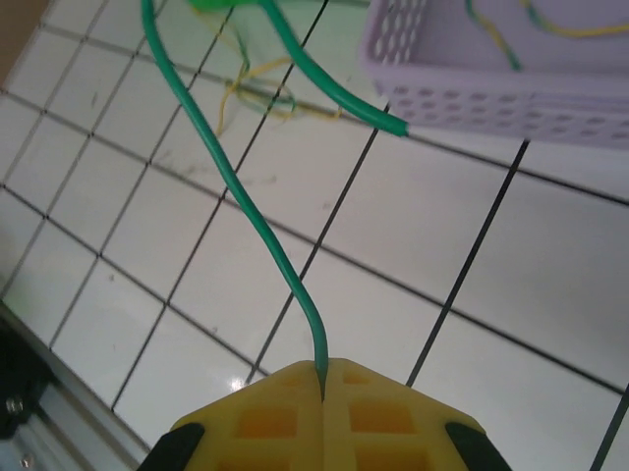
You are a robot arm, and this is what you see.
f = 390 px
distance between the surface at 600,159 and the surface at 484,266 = 94 mm
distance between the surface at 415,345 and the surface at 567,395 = 85 mm
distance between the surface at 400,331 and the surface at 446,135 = 139 mm
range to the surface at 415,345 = 246 mm
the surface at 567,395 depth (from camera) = 212 mm
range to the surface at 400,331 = 252 mm
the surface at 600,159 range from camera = 233 mm
